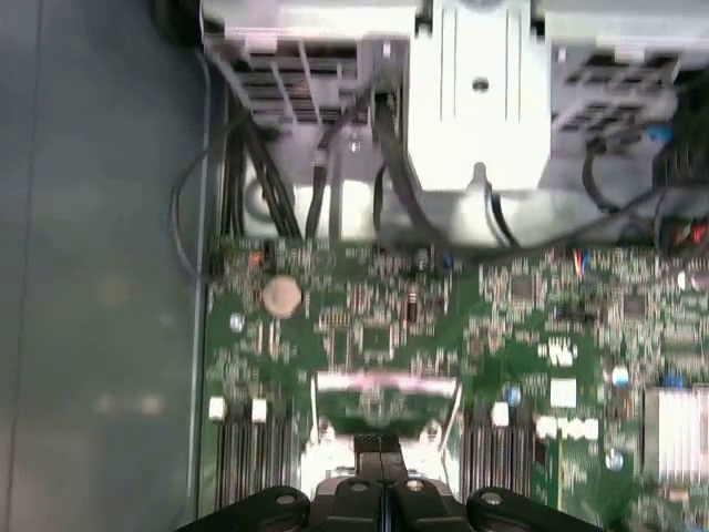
Query: Tell me how far into the scene point [469, 514] sits, measured from the camera.
Result: The image puts point [469, 514] at a depth of 10.5 cm.
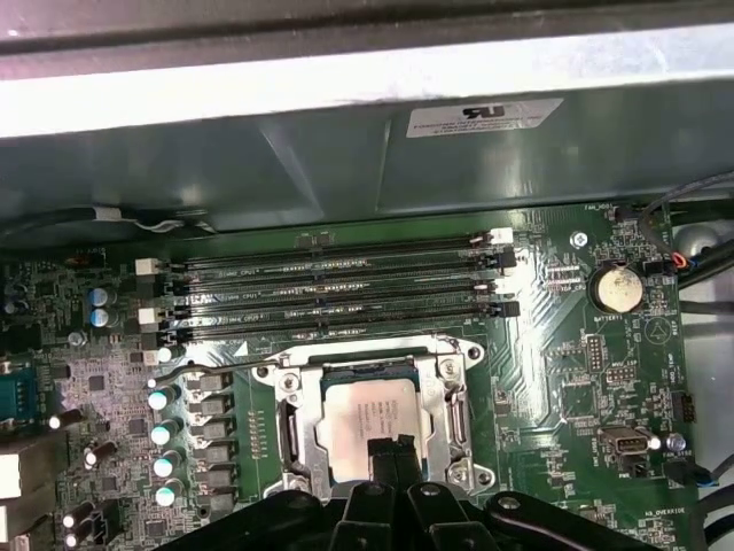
Query: Tell me how far into the scene point [258, 288] sits, measured from the camera.
Result: The image puts point [258, 288] at a depth of 20.2 cm.
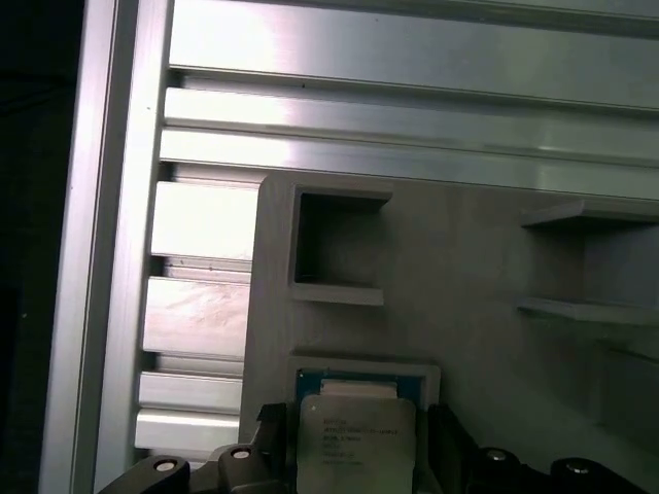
Query: Tell me how far into the scene point [575, 278] sits, measured from the camera.
Result: The image puts point [575, 278] at a depth of 16.6 cm.
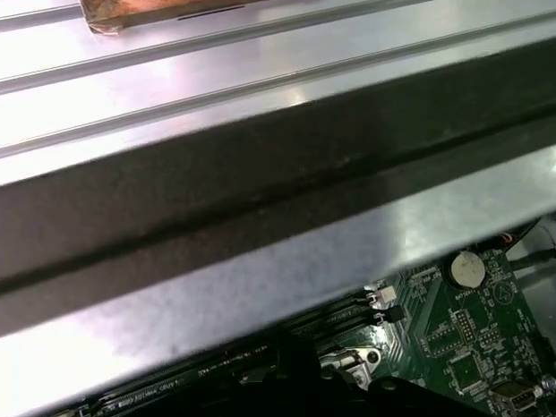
Query: Tell me how far into the scene point [445, 280] sits, measured from the camera.
Result: The image puts point [445, 280] at a depth of 19.3 cm.
